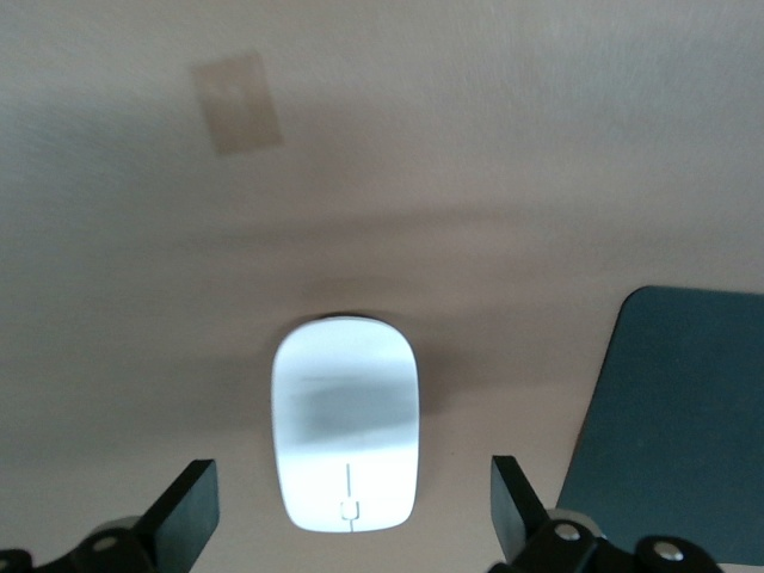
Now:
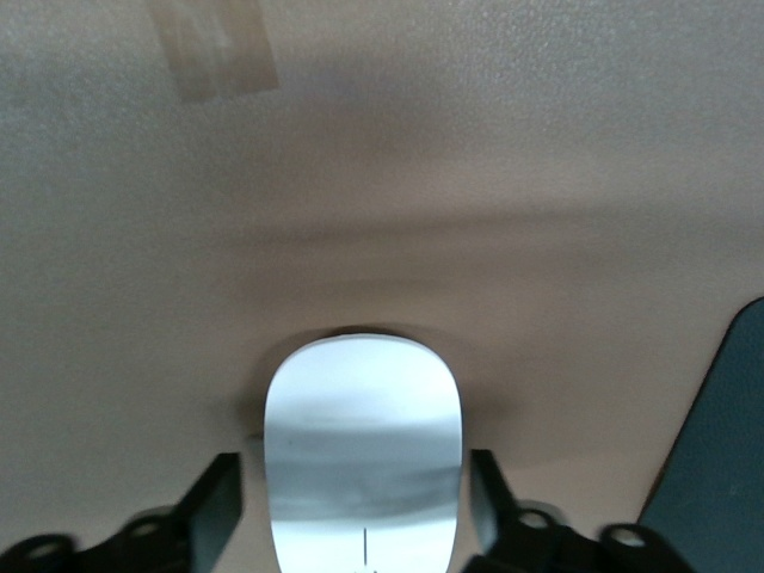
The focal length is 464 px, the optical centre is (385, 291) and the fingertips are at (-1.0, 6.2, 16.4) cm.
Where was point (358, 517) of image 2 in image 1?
[343, 452]
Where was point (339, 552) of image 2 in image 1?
[328, 484]
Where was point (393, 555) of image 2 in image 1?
[369, 486]
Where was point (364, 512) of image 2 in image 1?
[345, 450]
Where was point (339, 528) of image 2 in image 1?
[328, 463]
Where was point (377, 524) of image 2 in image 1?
[358, 458]
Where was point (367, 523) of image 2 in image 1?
[349, 458]
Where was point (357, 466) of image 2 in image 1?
[341, 414]
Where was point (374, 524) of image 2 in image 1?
[355, 458]
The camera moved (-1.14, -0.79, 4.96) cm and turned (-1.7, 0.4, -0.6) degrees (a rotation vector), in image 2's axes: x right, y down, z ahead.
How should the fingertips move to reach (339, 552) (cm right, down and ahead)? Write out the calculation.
In image 1: (328, 484)
Lens distortion: small
Corrected for the turn = (328, 484) rotated by (1.7, -0.4, 0.6) degrees = (323, 468)
Disparity in y = 468 - 552 = -84 px
Pixels from centre = 468 - 291 = 177 px
Depth = (focal length * move down - pixels from centre * move ahead) / disparity = (464 * (-0.79) - 177 * 4.96) / (-84) = (-366.56 - 877.92) / (-84) = -1244.48 / (-84) = 14.8 cm
Right of the camera = (x - centre x) * depth / focal length = (339 - 385) * 14.8 / 464 = -1.5 cm
Down from the camera = (y - centre y) * depth / focal length = (552 - 291) * 14.8 / 464 = 8.3 cm
Offset = (right, down, depth) - fingertips = (-1.5, 8.3, 14.8) - (-1.0, 6.2, 16.4) = (-0.5, 2.1, -1.6) cm
Would closing now pinch that exact spot? no
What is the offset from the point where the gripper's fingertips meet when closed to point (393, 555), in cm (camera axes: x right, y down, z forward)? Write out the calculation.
In image 1: (369, 486)
Lens distortion: small
Corrected for the turn = (369, 486) rotated by (1.7, -0.4, 0.6) degrees = (364, 470)
Disparity in y = 470 - 555 = -85 px
Pixels from centre = 470 - 291 = 179 px
Depth = (focal length * move down - pixels from centre * move ahead) / disparity = (464 * (-0.79) - 179 * 4.96) / (-85) = (-366.56 - 887.84) / (-85) = -1254.4 / (-85) = 14.8 cm
Right of the camera = (x - centre x) * depth / focal length = (393 - 385) * 14.8 / 464 = 0.3 cm
Down from the camera = (y - centre y) * depth / focal length = (555 - 291) * 14.8 / 464 = 8.4 cm
Offset = (right, down, depth) - fingertips = (0.3, 8.4, 14.8) - (-1.0, 6.2, 16.4) = (1.3, 2.2, -1.6) cm
Would closing now pinch that exact spot? no
